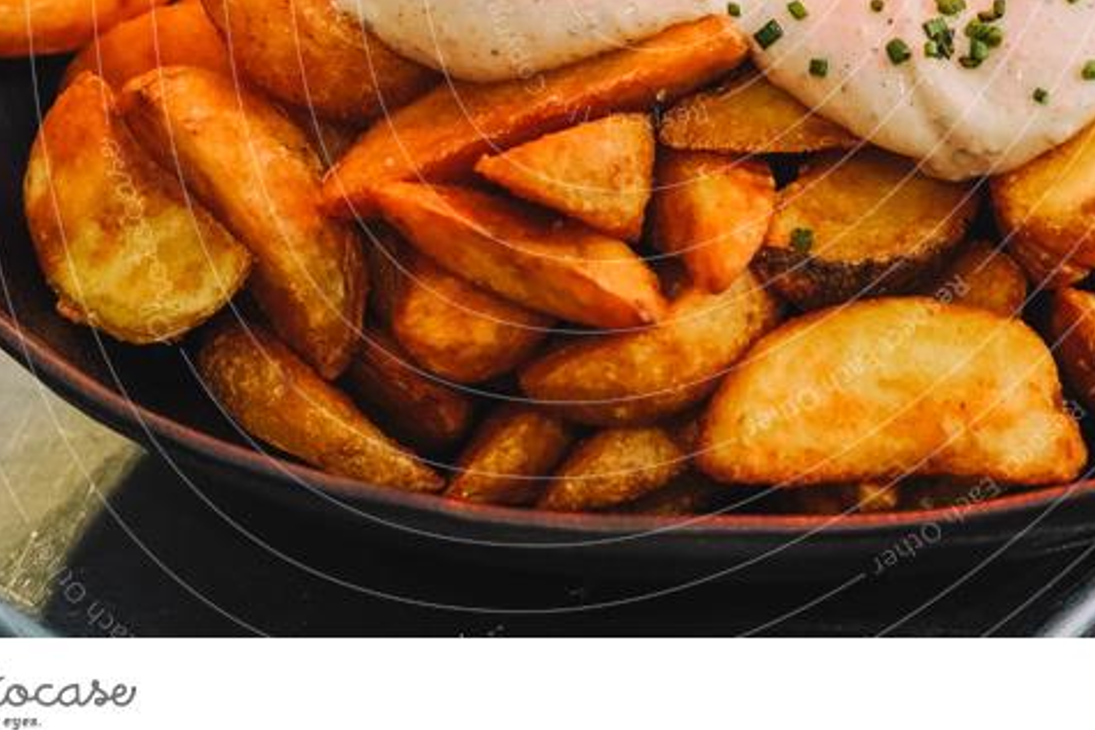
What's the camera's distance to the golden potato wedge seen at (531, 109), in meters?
0.47
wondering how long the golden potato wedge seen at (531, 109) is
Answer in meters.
0.07
